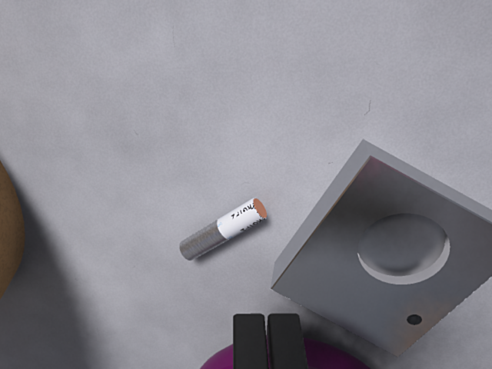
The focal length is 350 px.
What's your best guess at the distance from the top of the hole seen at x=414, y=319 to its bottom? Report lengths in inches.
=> 0.2 in
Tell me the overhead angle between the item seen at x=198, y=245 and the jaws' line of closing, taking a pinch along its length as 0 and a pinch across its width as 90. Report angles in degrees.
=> 37 degrees
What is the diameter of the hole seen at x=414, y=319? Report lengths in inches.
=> 0.2 in
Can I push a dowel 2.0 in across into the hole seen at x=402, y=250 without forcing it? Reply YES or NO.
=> NO
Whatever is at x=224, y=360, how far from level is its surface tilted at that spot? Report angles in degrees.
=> 87 degrees
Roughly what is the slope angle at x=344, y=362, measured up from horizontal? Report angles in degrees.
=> 80 degrees
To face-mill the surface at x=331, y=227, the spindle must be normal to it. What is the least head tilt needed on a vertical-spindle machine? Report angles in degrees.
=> 0 degrees
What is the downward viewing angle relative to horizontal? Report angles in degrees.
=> 64 degrees
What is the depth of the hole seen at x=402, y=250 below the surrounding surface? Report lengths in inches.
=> 0.2 in
